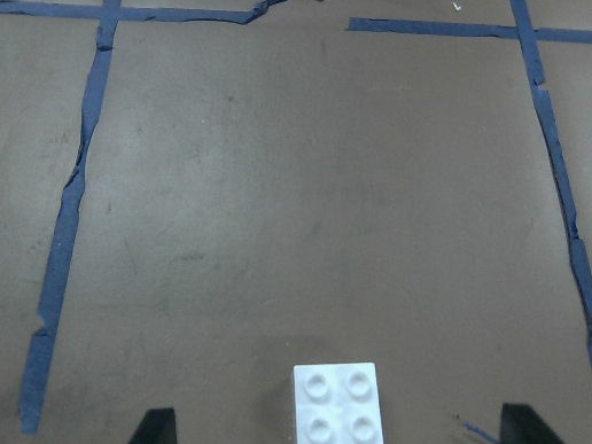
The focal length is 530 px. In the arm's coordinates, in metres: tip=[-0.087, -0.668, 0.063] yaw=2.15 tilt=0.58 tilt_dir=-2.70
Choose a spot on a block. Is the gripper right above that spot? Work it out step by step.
Block: at (335, 396)
Where the gripper would land: (321, 432)
Error right in the image ≈ 0.006 m
Error up in the image ≈ 0.013 m
Image right, in the arm's axes = (cos(yaw), sin(yaw)) = (cos(2.15), sin(2.15)) = (-0.547, 0.837)
Image up, in the arm's axes = (-sin(yaw), cos(yaw)) = (-0.837, -0.547)
Move = error right * image right + error up * image up = 0.006 * (-0.547, 0.837) + 0.013 * (-0.837, -0.547) = (-0.014, -0.002) m
Goal = tip + move = (-0.087, -0.668) + (-0.014, -0.002) = (-0.101, -0.670) m
Distance to move = sqrt((-0.014)^2 + (-0.002)^2) = 0.014 m
Lined up (within 0.02 m)? 0.014 < 0.02, so yes
